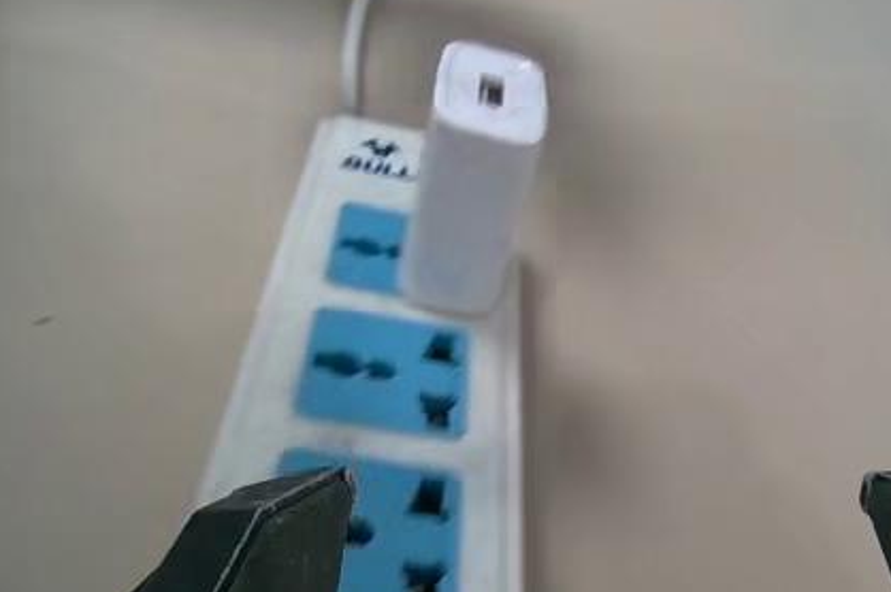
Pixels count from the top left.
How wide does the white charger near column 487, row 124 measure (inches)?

0.9 inches.

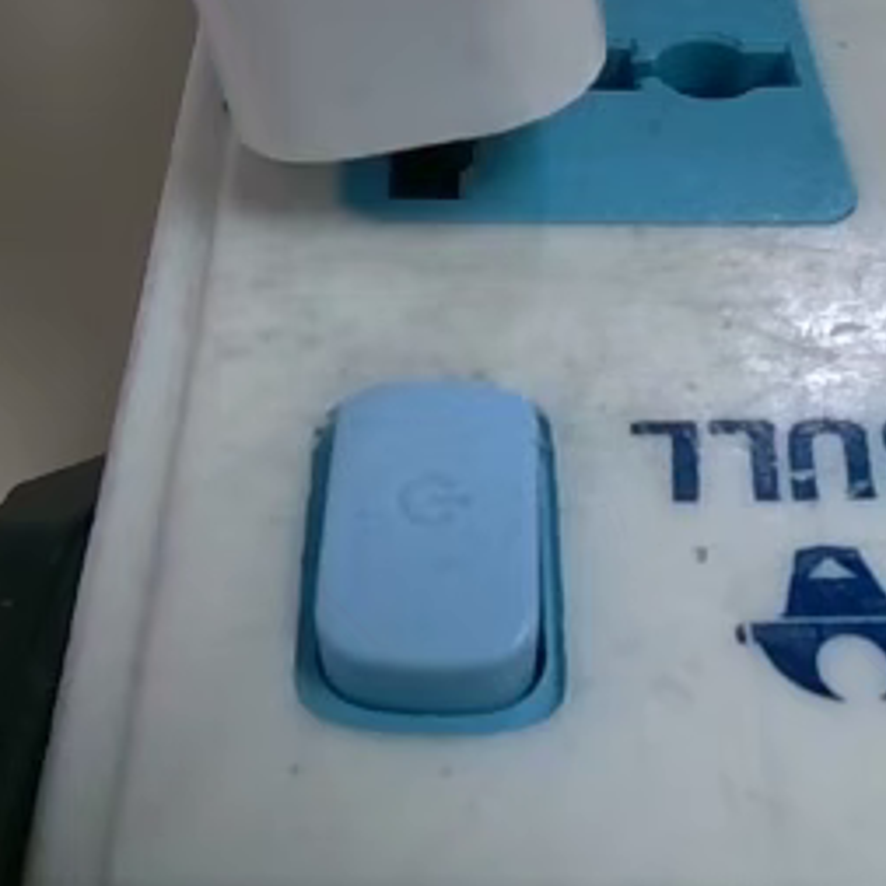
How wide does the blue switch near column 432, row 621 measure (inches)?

0.5 inches.

